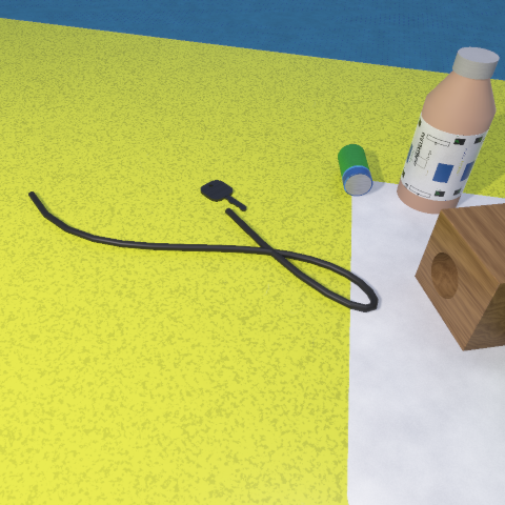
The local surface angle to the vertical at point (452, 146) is 0 degrees.
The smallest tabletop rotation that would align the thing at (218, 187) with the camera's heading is 50 degrees.
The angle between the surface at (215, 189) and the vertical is 89 degrees.
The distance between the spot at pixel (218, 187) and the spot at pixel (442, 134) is 19 cm.
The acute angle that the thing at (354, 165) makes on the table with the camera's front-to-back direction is 4 degrees.
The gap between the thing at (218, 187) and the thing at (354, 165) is 9 cm.
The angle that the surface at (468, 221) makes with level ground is 0 degrees.
